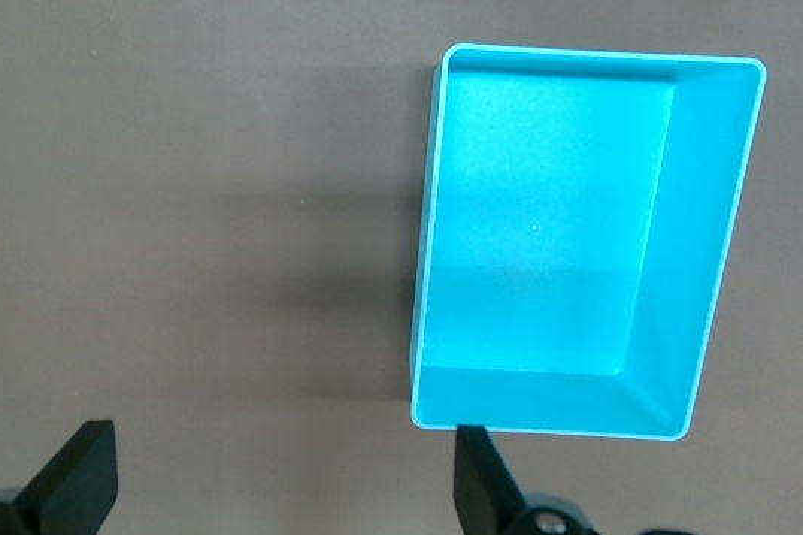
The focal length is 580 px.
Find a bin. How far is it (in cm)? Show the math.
Pixel: (424, 244)
Edges: (422, 229), (725, 255)
Size in pixels = √((725 - 422)² + (255 - 229)²) = 304 px
True size ≈ 24.4 cm
Distance from the camera = focal length × true size / size in pixels = 580 × 24.4 / 304 = 46.6 cm
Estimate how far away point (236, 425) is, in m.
0.617
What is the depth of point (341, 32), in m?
0.522
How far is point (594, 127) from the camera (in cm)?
53.4
